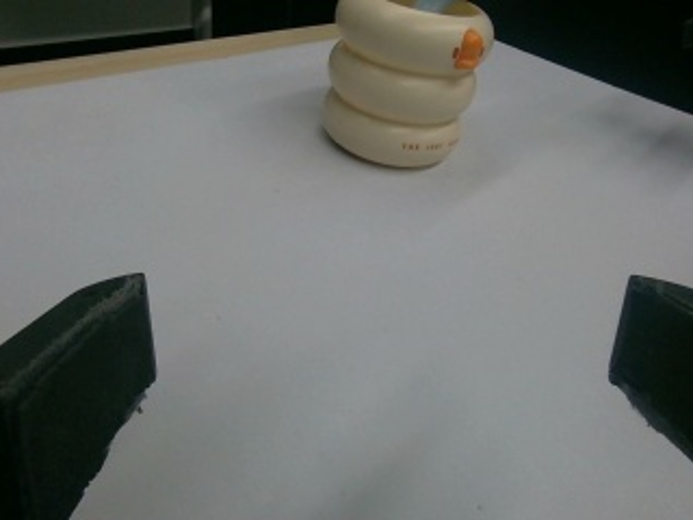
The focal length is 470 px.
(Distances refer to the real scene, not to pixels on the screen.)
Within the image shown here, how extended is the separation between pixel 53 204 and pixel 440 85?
22.9 centimetres

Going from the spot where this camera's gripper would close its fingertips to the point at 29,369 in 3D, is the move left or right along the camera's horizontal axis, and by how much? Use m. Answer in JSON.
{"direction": "left", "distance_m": 0.046}

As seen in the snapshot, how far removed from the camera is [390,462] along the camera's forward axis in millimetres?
169

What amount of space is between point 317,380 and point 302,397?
0.41 inches

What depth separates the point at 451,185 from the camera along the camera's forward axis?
1.083ft

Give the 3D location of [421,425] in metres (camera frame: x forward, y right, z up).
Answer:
(0.183, 0.029, -0.065)

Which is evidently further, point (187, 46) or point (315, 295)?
point (187, 46)

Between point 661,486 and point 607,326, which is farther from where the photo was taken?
point 607,326

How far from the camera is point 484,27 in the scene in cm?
28.6

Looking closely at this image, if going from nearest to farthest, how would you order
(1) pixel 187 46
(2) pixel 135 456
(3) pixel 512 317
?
(2) pixel 135 456 → (3) pixel 512 317 → (1) pixel 187 46

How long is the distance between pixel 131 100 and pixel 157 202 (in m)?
0.131

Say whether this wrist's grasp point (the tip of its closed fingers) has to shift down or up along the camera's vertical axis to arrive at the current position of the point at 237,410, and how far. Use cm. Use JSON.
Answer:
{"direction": "down", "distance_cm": 4.8}

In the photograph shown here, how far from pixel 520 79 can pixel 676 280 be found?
341mm

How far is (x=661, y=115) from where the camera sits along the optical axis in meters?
0.535

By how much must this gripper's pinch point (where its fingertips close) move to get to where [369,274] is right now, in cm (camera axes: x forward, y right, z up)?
(13.1, 0.4, 0.0)

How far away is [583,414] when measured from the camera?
0.662 ft

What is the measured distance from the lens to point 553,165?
15.14 inches

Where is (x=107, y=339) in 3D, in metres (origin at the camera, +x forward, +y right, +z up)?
(0.071, -0.036, -0.012)

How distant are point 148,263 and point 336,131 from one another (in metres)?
0.161

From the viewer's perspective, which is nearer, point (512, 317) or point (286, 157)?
point (512, 317)

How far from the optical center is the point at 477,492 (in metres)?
0.167

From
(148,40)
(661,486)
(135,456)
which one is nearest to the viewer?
(135,456)

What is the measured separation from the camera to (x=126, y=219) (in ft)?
0.791

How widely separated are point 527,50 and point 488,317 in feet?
1.990

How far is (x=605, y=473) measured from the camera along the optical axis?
0.599 feet

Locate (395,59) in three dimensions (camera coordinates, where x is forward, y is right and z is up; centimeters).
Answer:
(27.7, 2.9, 11.8)

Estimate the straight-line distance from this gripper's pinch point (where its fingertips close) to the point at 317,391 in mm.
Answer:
87
